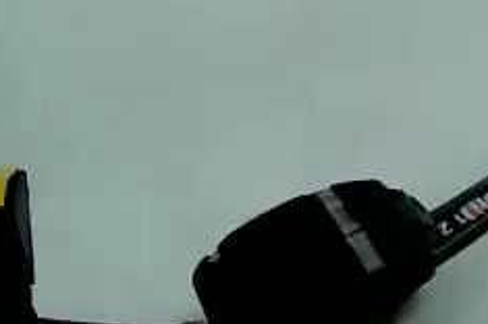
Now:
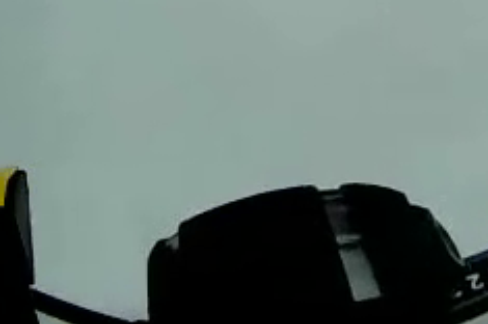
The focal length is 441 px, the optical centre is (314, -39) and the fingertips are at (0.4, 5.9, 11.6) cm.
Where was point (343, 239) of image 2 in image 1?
[348, 229]
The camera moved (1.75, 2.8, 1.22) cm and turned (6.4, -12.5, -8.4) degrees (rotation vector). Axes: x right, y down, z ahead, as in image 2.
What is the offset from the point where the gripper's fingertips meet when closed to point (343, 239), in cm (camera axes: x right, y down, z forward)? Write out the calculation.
In image 1: (348, 229)
Lens distortion: too large to triangulate
Estimated depth ≈ 7.4 cm
Right of the camera ≈ 0.6 cm
Down from the camera ≈ 5.5 cm
Offset = (right, down, depth) - fingertips = (0.6, 5.5, 7.4) - (0.4, 5.9, 11.6) = (0.2, -0.4, -4.2) cm
If I closed now, would that point be between the fingertips? maybe
